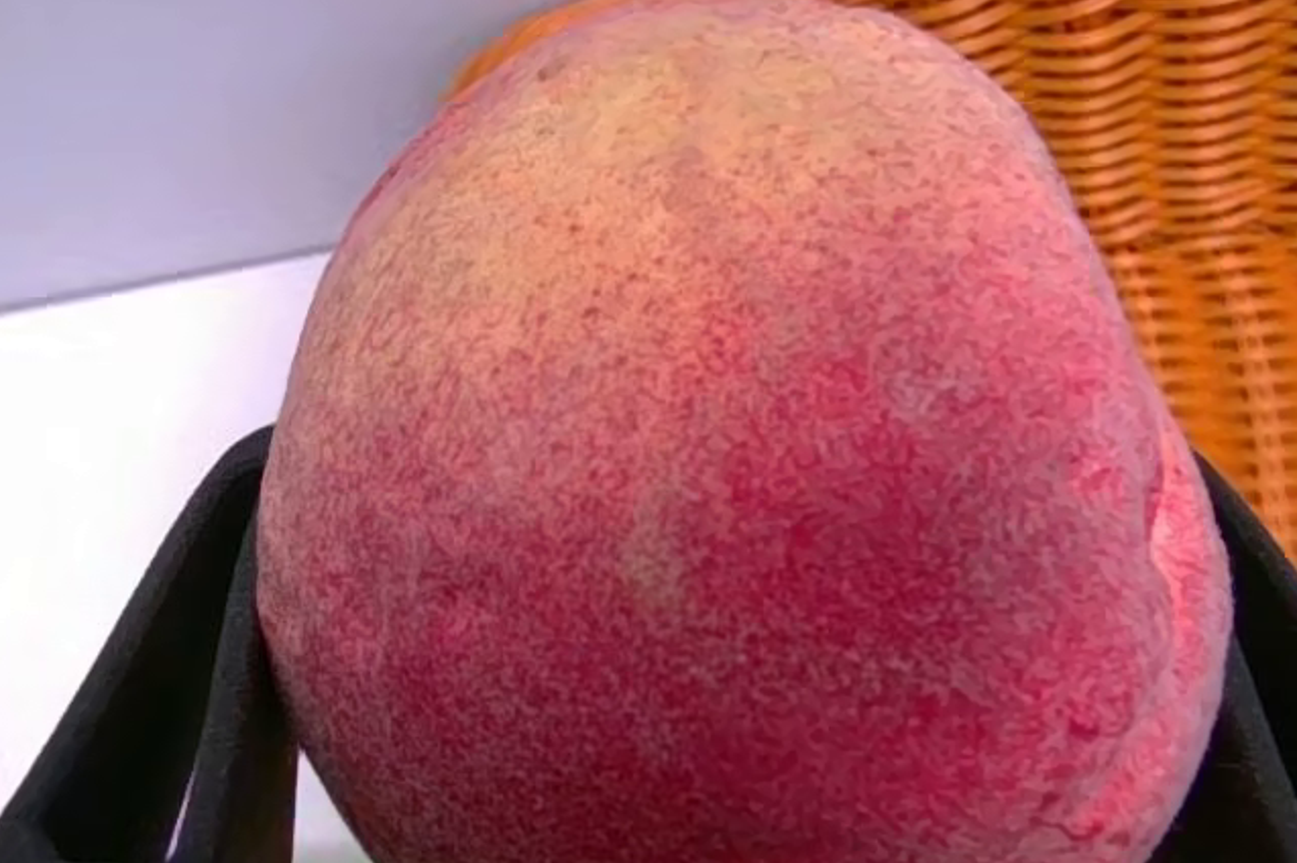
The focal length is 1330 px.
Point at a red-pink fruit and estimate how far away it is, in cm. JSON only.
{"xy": [744, 572], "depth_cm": 7.4}
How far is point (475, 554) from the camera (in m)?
0.079
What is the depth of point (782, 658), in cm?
7.4
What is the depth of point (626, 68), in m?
0.087
